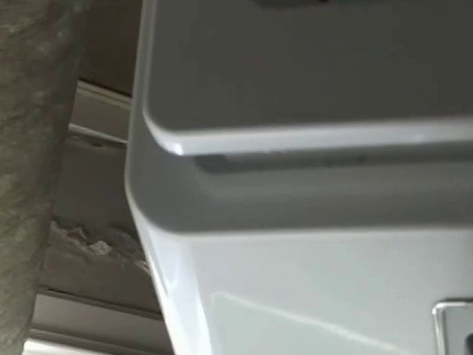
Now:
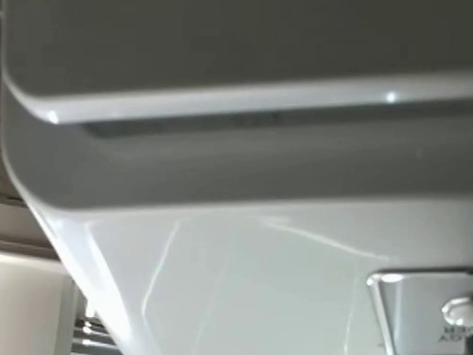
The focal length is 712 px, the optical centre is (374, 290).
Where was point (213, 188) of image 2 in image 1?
[302, 216]
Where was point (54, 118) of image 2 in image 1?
[180, 150]
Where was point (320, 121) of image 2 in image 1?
[398, 160]
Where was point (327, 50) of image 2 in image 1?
[412, 96]
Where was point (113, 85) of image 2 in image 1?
[231, 122]
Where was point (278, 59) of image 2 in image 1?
[370, 103]
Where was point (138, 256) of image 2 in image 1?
[227, 280]
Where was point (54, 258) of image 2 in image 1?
[88, 348]
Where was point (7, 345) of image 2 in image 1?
out of view
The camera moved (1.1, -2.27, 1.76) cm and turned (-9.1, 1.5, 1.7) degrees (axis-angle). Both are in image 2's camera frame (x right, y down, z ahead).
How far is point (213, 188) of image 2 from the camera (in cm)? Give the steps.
Same point in image 1: (302, 216)
Lens distortion: small
Without the rotation = (302, 216) rotated by (9.1, -1.5, -1.7) degrees = (277, 101)
Shift in y = 101 - 188 = -87 px
Pixels from centre = 101 - 290 = -189 px
Depth = (focal length × move down - pixels from centre × move ahead) / shift = (712 × (-2.27) - (-189) × 1.76) / (-87) = (-1616.24 - (-332.64)) / (-87) = -1283.6 / (-87) = 14.8 cm
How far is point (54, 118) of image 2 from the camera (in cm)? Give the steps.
Same point in image 1: (180, 150)
Lens distortion: small
Without the rotation = (180, 150) rotated by (9.1, -1.5, -1.7) degrees = (144, 33)
Shift in x = 144 - 54 = 90 px
Pixels from centre = 144 - 374 = -230 px
Depth = (focal length × move right - pixels from centre × move ahead) / shift = (712 × 1.1 - (-230) × 1.76) / 90 = (783.2 - (-404.8)) / 90 = 1188 / 90 = 13.2 cm
